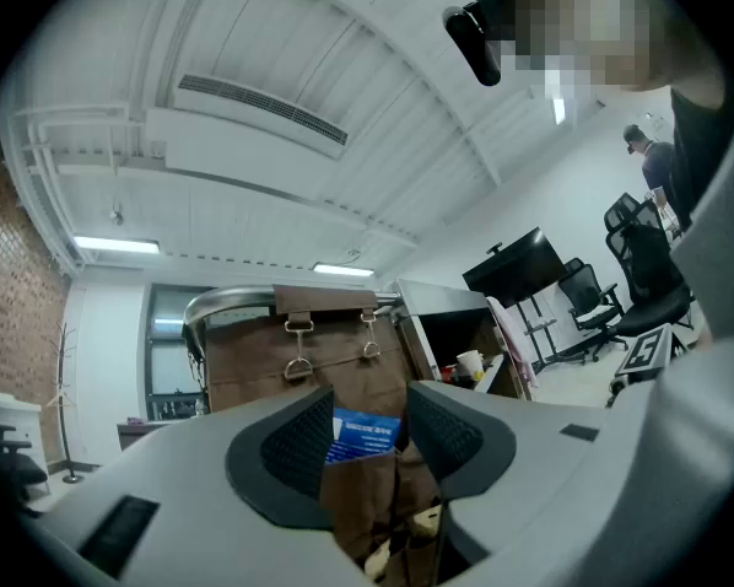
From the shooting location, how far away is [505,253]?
7.621 ft

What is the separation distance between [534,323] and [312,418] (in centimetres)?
301.4

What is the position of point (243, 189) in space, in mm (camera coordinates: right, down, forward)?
(-1191, -993, 1456)

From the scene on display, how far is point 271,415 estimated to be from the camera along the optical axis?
68 millimetres

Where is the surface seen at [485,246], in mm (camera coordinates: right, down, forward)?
(1926, -768, 2652)

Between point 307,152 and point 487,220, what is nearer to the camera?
point 307,152

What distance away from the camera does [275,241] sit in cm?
243.2

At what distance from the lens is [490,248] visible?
8.456 ft

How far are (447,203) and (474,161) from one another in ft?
2.758

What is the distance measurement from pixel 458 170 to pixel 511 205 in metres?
1.094

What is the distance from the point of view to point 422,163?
6.746ft

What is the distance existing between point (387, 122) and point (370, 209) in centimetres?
123.8

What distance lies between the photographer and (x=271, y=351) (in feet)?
0.607

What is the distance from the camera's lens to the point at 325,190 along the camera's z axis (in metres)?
2.104

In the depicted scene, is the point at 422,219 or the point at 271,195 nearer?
the point at 271,195

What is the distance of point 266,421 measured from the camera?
0.063 metres

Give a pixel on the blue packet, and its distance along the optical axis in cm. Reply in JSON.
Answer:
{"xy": [365, 434], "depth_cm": 14.7}
